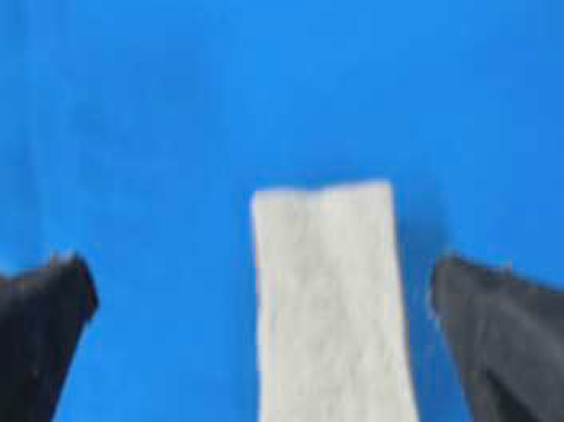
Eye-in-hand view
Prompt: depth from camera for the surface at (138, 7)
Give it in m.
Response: 0.492

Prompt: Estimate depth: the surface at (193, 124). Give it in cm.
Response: 45.8

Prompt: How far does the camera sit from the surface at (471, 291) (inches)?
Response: 5.5

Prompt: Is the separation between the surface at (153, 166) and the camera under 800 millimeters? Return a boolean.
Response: True

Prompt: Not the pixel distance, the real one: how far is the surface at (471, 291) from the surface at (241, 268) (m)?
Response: 0.288

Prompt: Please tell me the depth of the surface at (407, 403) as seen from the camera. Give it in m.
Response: 0.379

